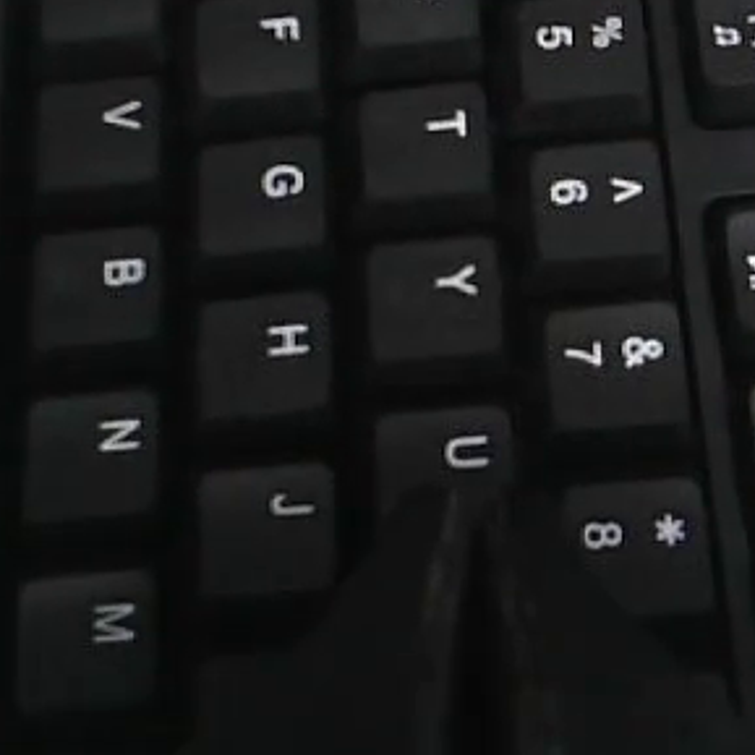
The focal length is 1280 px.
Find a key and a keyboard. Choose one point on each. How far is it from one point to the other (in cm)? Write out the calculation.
Key: at (596, 197), depth ≈ 14.2 cm
Keyboard: at (293, 118), depth ≈ 14.9 cm
Offset across the image ≈ 3.6 cm
Depth offset = 14.9 − 14.2 = 0.7 cm
Total distance = √(offset across the image² + depth offset²) = √(3.6² + 0.7²) = 3.7 cm
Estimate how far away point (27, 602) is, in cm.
13.4
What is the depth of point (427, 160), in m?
0.14
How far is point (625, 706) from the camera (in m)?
0.08
